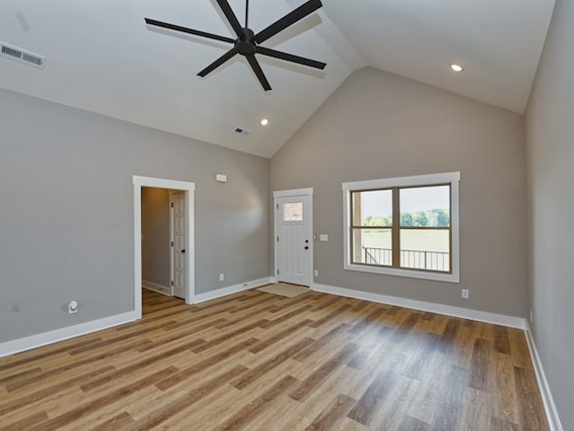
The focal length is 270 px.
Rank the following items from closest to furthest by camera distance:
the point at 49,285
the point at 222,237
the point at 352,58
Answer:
the point at 49,285 → the point at 352,58 → the point at 222,237

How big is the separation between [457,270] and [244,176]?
4.40 meters

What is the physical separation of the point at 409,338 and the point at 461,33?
342cm

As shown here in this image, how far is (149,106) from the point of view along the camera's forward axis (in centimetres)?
416

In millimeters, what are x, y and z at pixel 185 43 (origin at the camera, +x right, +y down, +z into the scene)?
(-1286, -2178, 3505)

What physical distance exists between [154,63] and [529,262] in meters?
5.49

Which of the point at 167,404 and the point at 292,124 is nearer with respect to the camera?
the point at 167,404

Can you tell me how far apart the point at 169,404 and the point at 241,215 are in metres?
4.02

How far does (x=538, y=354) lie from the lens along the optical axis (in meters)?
2.63

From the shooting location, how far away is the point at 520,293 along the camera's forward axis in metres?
3.62

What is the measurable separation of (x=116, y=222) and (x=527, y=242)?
5752 mm

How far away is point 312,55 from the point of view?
4464 millimetres

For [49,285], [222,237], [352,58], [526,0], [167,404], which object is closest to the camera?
[526,0]

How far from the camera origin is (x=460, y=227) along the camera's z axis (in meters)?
4.09

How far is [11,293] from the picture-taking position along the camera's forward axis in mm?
3274

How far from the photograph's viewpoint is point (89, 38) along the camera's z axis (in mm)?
3105

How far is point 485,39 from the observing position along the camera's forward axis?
245 cm

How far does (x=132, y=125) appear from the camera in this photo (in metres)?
4.31

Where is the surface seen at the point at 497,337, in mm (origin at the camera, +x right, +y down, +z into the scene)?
(2680, 1548, 3374)

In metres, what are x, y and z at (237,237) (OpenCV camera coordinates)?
(-1.05, 0.48, 5.92)

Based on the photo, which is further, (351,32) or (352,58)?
(352,58)

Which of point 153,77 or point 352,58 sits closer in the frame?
point 153,77

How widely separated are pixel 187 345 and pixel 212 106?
364 cm
